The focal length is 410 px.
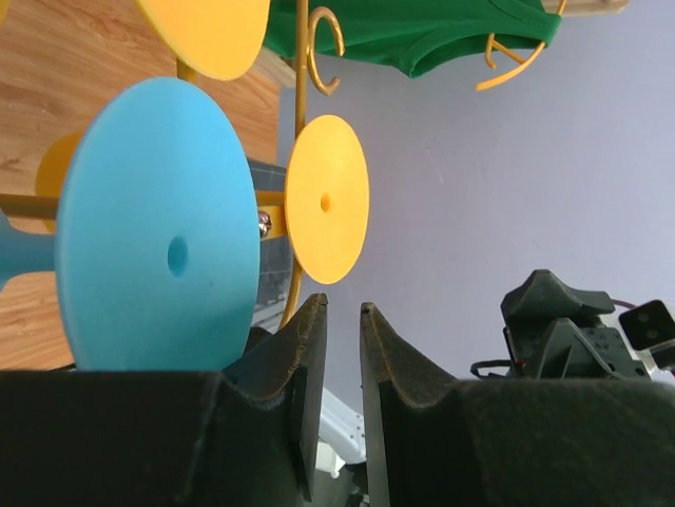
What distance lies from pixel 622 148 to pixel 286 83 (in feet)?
2.006

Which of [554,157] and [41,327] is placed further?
[554,157]

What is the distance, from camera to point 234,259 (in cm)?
11.0

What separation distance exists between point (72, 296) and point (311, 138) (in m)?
0.117

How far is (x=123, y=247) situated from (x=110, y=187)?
0.011m

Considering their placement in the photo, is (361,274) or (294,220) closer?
(294,220)

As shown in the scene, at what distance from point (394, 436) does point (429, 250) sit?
0.765 metres

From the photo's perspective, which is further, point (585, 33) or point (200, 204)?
point (585, 33)

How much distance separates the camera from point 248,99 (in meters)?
0.715

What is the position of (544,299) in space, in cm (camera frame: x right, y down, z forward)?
(17.3, 3.6, 35.4)

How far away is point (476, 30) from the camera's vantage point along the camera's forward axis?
55.7cm

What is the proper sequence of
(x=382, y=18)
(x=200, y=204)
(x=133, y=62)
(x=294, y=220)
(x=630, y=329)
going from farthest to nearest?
(x=382, y=18) → (x=133, y=62) → (x=630, y=329) → (x=294, y=220) → (x=200, y=204)

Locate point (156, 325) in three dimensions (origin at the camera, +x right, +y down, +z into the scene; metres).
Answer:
(-0.038, 0.014, 0.084)

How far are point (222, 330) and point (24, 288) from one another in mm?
387

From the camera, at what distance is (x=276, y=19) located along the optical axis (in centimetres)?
63.8

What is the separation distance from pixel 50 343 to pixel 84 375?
474 millimetres

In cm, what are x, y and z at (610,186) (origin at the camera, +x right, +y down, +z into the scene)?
(45.3, -12.1, 69.4)

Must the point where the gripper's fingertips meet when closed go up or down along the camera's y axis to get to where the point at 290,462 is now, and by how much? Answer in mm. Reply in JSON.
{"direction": "down", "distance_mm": 17}

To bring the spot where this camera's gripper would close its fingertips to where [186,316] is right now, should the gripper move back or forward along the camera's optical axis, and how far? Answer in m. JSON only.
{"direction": "back", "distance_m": 0.056}

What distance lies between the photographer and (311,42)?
0.164m

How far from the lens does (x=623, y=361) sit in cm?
34.5

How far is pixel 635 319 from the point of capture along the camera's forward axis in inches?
15.23

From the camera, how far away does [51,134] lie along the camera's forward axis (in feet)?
1.297

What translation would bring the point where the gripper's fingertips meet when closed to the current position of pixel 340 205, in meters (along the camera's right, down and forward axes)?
(-0.001, -0.043, 0.047)

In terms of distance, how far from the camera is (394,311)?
83.9cm

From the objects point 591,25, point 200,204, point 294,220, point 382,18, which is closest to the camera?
point 200,204

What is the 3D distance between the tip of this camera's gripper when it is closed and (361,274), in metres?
0.704
